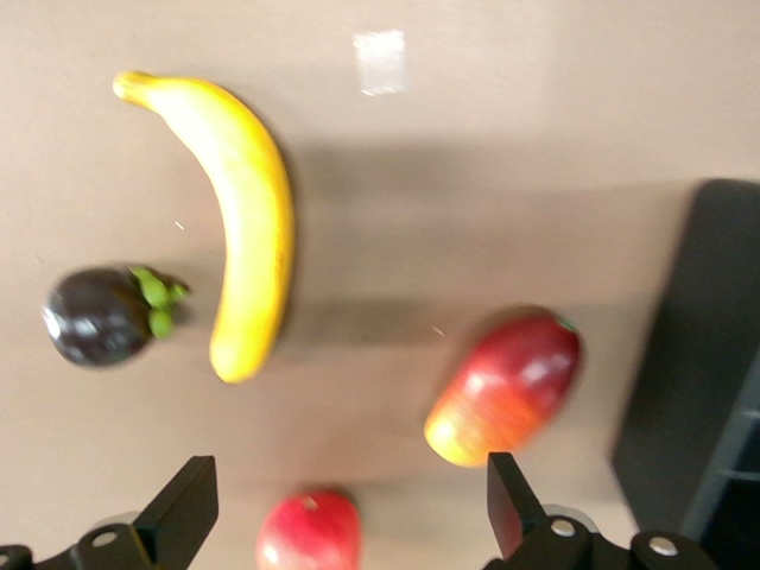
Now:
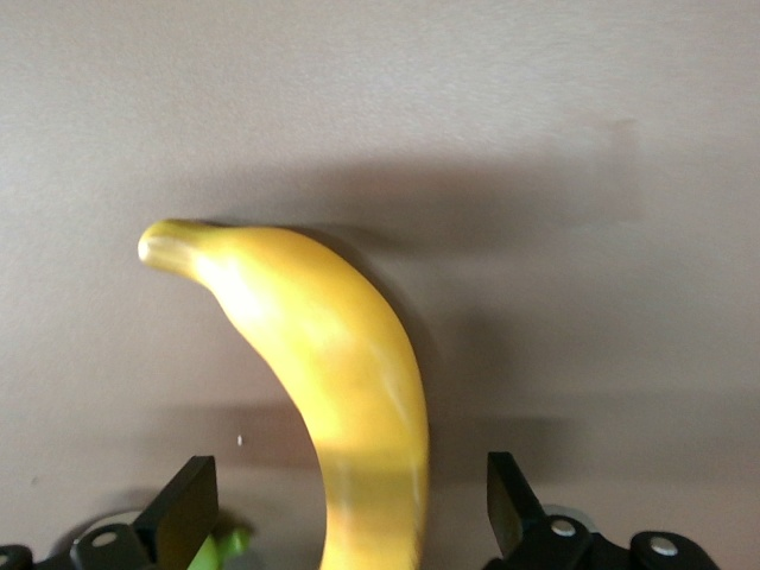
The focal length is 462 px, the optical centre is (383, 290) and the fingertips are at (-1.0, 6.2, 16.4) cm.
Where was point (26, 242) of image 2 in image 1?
[36, 86]
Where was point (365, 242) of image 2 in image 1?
[253, 95]
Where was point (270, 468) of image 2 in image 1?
[198, 245]
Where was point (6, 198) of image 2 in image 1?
[22, 54]
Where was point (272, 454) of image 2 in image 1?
[200, 237]
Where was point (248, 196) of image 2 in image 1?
[183, 61]
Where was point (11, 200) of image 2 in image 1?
[25, 56]
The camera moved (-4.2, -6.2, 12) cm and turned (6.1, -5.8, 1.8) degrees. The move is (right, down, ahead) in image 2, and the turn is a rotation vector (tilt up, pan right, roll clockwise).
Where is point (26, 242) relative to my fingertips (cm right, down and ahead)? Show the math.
In image 1: (36, 86)
Lens distortion: small
Corrected for the turn = (36, 86) rotated by (-6.1, 5.8, -1.8) degrees = (110, 162)
Shift in x = 110 - 26 = 84 px
Pixels from centre = 110 - 383 = -273 px
Depth = (focal length · move right - pixels from centre · move ahead) / shift = (462 · (-4.2) - (-273) · 12) / 84 = (-1940.4 - (-3276)) / 84 = 1335.6 / 84 = 15.9 cm
Right of the camera = (x - centre x) · depth / focal length = (26 - 383) · 15.9 / 462 = -12.3 cm
Down from the camera = (y - centre y) · depth / focal length = (242 - 290) · 15.9 / 462 = -1.7 cm
From the fingertips = (right, down, depth) - fingertips = (-12.3, -1.7, 15.9) - (-1.0, 6.2, 16.4) = (-11.3, -7.9, -0.5) cm
Is that point where the fingertips would close? no
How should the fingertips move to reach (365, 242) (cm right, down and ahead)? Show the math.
In image 1: (253, 95)
Lens distortion: small
Corrected for the turn = (253, 95) rotated by (-6.1, 5.8, -1.8) degrees = (301, 158)
Shift in y = 158 - 242 = -84 px
Pixels from centre = 158 - 290 = -132 px
Depth = (focal length · move down - pixels from centre · move ahead) / shift = (462 · (-6.2) - (-132) · 12) / (-84) = (-2864.4 - (-1584)) / (-84) = -1280.4 / (-84) = 15.2 cm
Right of the camera = (x - centre x) · depth / focal length = (365 - 383) · 15.2 / 462 = -0.6 cm
Down from the camera = (y - centre y) · depth / focal length = (242 - 290) · 15.2 / 462 = -1.6 cm
From the fingertips = (right, down, depth) - fingertips = (-0.6, -1.6, 15.2) - (-1.0, 6.2, 16.4) = (0.4, -7.8, -1.2) cm
Is that point where the fingertips would close? no
